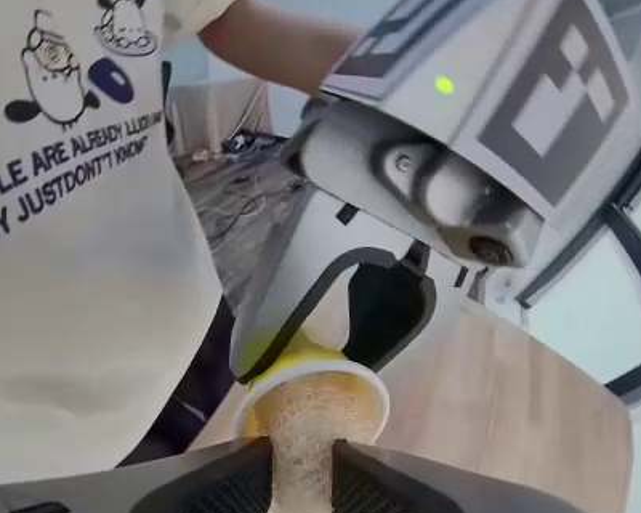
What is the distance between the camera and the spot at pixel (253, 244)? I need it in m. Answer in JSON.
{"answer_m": 1.460}
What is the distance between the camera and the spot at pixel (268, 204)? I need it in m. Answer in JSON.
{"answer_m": 1.782}
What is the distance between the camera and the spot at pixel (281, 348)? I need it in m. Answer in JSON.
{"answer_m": 0.113}
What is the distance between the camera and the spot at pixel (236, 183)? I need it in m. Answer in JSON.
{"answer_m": 1.964}
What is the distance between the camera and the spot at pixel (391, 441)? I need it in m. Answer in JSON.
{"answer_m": 0.202}
